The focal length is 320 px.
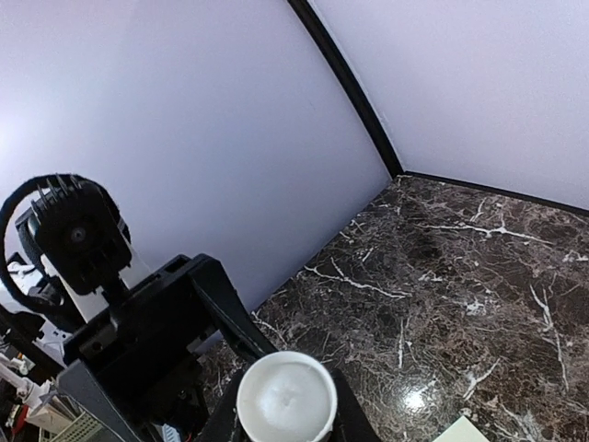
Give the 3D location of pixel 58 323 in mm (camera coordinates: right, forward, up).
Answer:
(-207, 226, -93)

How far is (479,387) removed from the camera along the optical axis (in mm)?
310

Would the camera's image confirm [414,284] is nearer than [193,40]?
Yes

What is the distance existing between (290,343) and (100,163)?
0.507 metres

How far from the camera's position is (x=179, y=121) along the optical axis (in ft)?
1.936

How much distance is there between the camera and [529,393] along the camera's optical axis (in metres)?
0.259

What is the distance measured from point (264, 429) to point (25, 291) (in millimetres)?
366

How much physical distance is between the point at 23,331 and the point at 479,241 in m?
0.762

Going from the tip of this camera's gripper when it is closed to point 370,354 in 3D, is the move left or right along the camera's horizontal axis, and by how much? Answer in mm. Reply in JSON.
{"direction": "right", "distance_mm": 132}

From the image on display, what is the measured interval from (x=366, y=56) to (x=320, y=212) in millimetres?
388

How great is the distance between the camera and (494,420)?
0.265 meters

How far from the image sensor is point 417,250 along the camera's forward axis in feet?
1.830

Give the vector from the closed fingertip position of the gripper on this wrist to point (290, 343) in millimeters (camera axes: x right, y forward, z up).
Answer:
(8, 472, -179)

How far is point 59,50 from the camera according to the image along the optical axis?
0.447 metres

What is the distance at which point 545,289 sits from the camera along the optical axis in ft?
1.112

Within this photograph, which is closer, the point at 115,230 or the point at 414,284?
the point at 115,230

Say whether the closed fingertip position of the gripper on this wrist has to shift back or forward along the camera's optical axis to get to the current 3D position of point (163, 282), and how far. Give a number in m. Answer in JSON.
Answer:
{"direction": "forward", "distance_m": 0.073}

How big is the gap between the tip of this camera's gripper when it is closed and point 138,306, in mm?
97

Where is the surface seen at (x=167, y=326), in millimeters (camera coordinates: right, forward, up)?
(-66, 161, -58)

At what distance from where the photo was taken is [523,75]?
0.353m

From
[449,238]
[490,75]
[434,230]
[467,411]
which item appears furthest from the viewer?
[434,230]

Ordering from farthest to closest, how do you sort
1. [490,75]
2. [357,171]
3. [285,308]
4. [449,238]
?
[357,171]
[285,308]
[449,238]
[490,75]

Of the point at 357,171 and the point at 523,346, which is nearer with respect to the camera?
the point at 523,346

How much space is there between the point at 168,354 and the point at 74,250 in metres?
0.083

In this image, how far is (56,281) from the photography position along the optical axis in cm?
21.2

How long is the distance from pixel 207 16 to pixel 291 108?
0.282 metres

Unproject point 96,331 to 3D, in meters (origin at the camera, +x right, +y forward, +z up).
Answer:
(-0.100, 0.139, -0.058)
